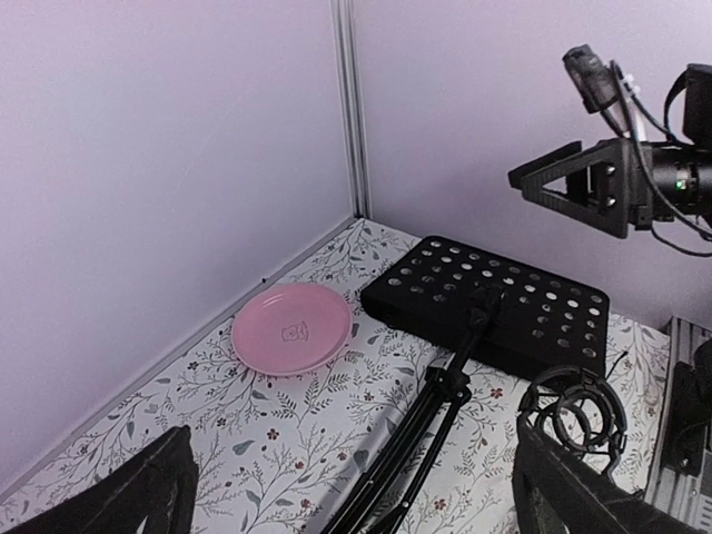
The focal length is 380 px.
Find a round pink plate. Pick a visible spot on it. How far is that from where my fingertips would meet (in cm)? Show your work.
Where the fingertips would meet: pixel (353, 453), depth: about 9.4 cm
Round pink plate: pixel (295, 327), depth: about 61.6 cm
Forward = object depth - fingertip depth = 61.6 - 9.4 = 52.2 cm
Right of the fingertips: about -9.4 cm
Down from the fingertips: about 5.7 cm
Straight-line distance = sqrt(forward^2 + right^2 + down^2) = sqrt(52.2^2 + (-9.4)^2 + 5.7^2) = 53.3 cm
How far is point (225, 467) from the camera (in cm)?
43.1
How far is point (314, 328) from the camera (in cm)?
61.3
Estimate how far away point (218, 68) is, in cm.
50.7
